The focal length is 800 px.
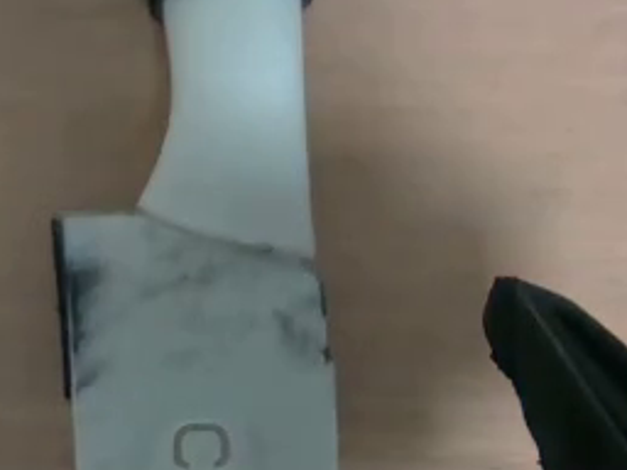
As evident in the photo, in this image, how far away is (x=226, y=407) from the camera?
0.447 ft

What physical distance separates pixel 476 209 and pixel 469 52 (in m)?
0.033

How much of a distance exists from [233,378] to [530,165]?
0.264 feet

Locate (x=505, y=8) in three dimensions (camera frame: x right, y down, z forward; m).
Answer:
(0.038, -0.046, 0.183)

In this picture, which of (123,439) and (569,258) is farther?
(569,258)

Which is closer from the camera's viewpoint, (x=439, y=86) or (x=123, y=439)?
(x=123, y=439)

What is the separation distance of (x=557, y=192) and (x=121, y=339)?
0.097 meters

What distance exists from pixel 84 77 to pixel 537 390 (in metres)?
0.104

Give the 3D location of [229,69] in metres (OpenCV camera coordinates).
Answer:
(-0.016, -0.030, 0.151)

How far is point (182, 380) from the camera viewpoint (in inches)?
5.32

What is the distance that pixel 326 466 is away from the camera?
0.461 ft

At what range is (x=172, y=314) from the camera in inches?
5.36

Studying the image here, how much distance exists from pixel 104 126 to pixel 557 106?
94mm

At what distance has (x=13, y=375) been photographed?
14.9cm

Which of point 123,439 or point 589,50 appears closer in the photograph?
point 123,439

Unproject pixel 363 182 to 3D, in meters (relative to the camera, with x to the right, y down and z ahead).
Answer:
(0.009, -0.010, 0.170)

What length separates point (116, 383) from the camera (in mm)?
133

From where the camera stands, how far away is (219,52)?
0.151 metres

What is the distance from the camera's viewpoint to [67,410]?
0.150m

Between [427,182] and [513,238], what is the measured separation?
2.1cm

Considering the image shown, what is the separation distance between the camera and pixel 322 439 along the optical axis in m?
0.140
